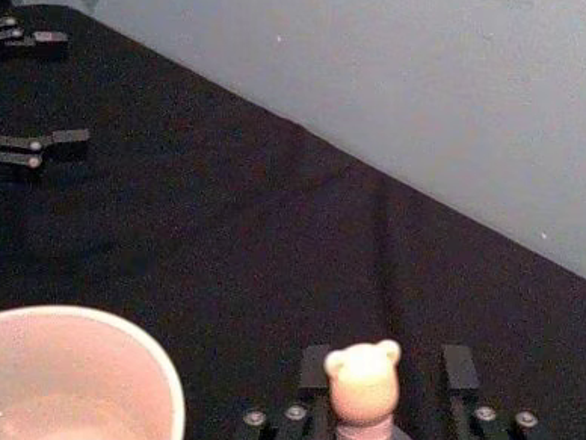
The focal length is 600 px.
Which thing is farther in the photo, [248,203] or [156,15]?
[156,15]

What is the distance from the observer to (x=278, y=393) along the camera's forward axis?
34.1 centimetres

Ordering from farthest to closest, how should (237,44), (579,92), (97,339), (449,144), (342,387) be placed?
(237,44)
(449,144)
(579,92)
(97,339)
(342,387)

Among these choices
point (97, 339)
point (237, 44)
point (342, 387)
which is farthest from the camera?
point (237, 44)

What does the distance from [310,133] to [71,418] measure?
33.4cm

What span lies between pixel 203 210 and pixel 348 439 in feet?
1.066

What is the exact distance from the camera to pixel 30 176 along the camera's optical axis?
32.3 centimetres

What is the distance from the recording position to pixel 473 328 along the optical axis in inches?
14.81

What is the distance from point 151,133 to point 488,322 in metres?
0.342

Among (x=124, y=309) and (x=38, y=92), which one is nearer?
(x=124, y=309)

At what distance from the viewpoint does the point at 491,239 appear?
1.455 feet

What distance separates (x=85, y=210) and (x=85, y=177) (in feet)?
0.148

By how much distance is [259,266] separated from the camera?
41.9 cm

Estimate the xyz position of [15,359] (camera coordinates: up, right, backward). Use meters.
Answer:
(-0.063, -0.126, -0.292)

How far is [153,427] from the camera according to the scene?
0.890ft

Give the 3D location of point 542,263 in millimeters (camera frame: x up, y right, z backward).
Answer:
(-33, 183, -422)

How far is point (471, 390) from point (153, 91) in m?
0.541

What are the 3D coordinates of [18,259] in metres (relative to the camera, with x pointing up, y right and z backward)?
(-0.026, -0.184, -0.426)

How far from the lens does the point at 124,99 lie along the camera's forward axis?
23.93 inches

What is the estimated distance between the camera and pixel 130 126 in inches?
22.35

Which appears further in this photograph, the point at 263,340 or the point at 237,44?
the point at 237,44

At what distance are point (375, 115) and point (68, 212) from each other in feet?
0.836

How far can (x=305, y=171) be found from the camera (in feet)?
1.679
